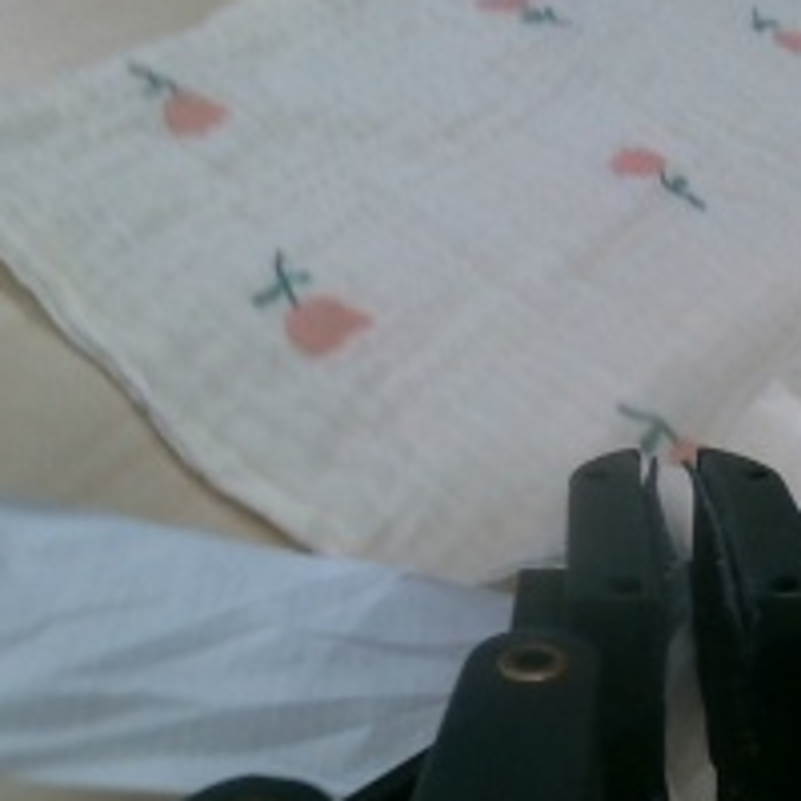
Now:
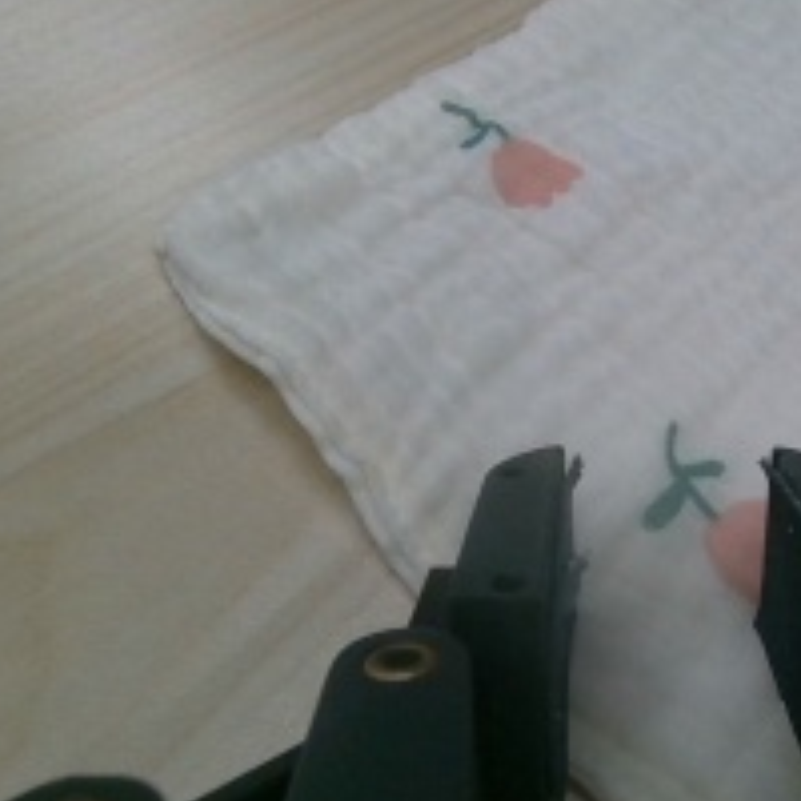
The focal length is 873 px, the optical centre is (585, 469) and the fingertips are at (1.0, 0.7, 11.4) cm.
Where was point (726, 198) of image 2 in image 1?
[337, 133]
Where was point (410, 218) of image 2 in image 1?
[96, 139]
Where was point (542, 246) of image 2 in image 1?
[196, 159]
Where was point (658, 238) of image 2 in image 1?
[284, 155]
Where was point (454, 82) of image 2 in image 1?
[142, 55]
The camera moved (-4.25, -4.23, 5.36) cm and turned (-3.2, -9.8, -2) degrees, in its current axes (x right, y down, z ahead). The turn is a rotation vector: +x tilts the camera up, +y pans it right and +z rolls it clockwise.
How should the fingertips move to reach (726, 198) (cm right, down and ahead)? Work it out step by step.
In image 1: (337, 133)
Lens distortion: small
Without the rotation = (337, 133) rotated by (3.2, 9.8, 2) degrees = (501, 82)
Disparity in x = 501 - 726 = -225 px
Pixels from centre = 501 - 585 = -84 px
Depth = (focal length * move right - pixels from centre * move ahead) / disparity = (873 * (-4.25) - (-84) * 5.36) / (-225) = (-3710.25 - (-450.24)) / (-225) = -3260.01 / (-225) = 14.5 cm
Right of the camera = (x - centre x) * depth / focal length = (726 - 585) * 14.5 / 873 = 2.3 cm
Down from the camera = (y - centre y) * depth / focal length = (198 - 469) * 14.5 / 873 = -4.5 cm
From the fingertips = (right, down, depth) - fingertips = (2.3, -4.5, 14.5) - (1.0, 0.7, 11.4) = (1.3, -5.2, 3.1) cm
If I closed now, would that point be between the fingertips? no
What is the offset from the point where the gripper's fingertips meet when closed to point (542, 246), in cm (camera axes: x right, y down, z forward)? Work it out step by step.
In image 1: (196, 159)
Lens distortion: small
Without the rotation = (196, 159) rotated by (3.2, 9.8, 2) degrees = (369, 112)
Disparity in x = 369 - 542 = -173 px
Pixels from centre = 369 - 585 = -216 px
Depth = (focal length * move right - pixels from centre * move ahead) / disparity = (873 * (-4.25) - (-216) * 5.36) / (-173) = (-3710.25 - (-1157.76)) / (-173) = -2552.49 / (-173) = 14.8 cm
Right of the camera = (x - centre x) * depth / focal length = (542 - 585) * 14.8 / 873 = -0.7 cm
Down from the camera = (y - centre y) * depth / focal length = (246 - 469) * 14.8 / 873 = -3.8 cm
From the fingertips = (right, down, depth) - fingertips = (-0.7, -3.8, 14.8) - (1.0, 0.7, 11.4) = (-1.7, -4.5, 3.4) cm
If I closed now, would that point be between the fingertips? no
